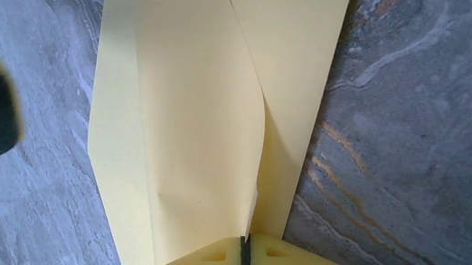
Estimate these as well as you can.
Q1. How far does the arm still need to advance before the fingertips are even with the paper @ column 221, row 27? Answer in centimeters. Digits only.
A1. 2.1

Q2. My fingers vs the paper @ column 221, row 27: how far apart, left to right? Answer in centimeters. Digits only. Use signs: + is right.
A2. -0.6

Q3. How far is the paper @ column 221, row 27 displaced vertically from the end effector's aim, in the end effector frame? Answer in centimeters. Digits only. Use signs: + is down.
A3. -5.5

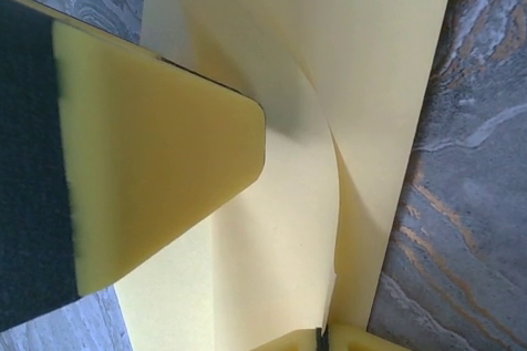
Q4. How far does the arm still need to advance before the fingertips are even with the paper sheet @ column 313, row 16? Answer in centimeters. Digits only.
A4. 2.3

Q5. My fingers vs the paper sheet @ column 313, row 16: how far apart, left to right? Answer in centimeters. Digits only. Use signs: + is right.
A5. -0.2

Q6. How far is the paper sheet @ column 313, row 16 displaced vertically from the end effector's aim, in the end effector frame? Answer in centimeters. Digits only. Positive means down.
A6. -6.6

